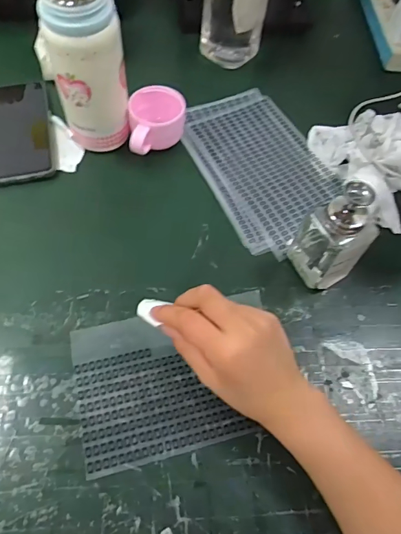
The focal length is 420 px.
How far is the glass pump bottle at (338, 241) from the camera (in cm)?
40.3
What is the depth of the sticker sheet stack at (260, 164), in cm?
51.7
